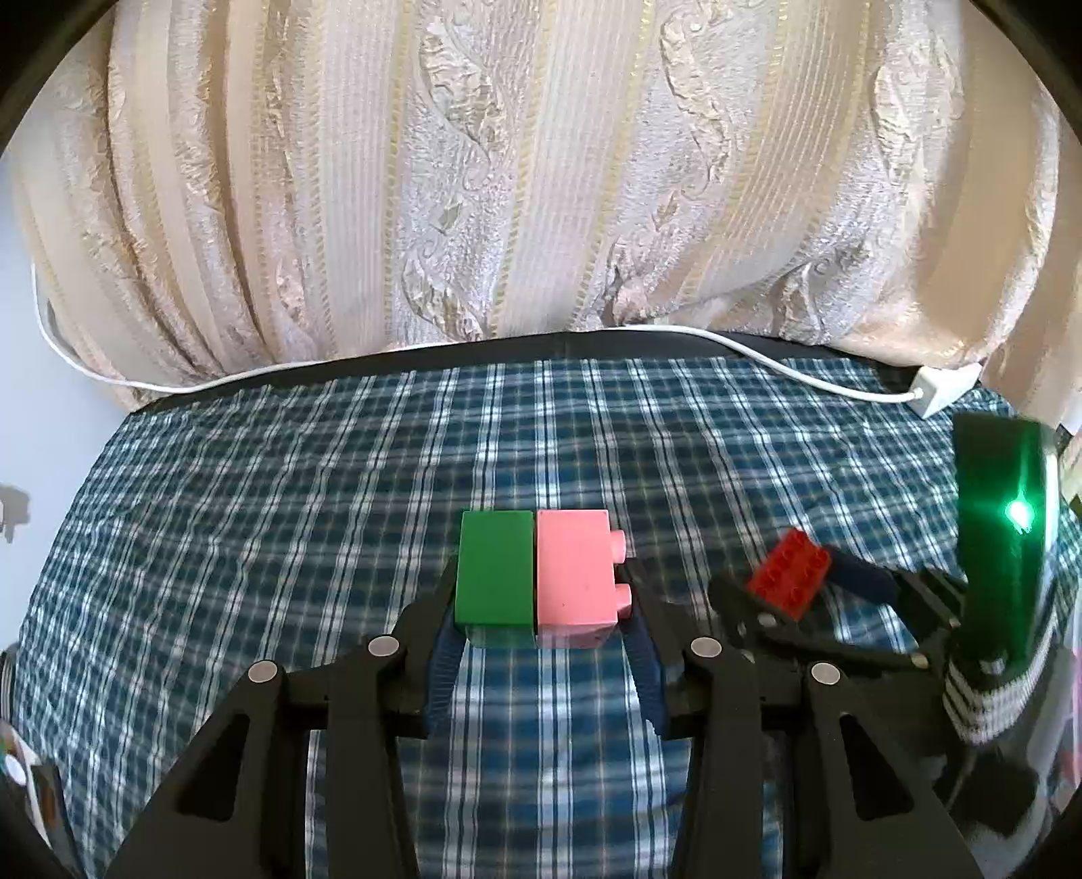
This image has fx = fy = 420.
(1) How much jaw opening does the pink brick at (576,573) require? Reply in plain English.
Solution: 0.019 m
(2) What does the green brick at (493,570) measure across? Reply in plain English.
Solution: I'd estimate 0.019 m.
(3) Which is nearer to us in this shot, the pink brick at (576,573) or the checked cloth? Reply in plain English.
Solution: I'd say the pink brick.
(4) Length of the straight line joining the green brick at (493,570) and the pink brick at (576,573)? Reply in plain English.
Solution: Close to 0.020 m.
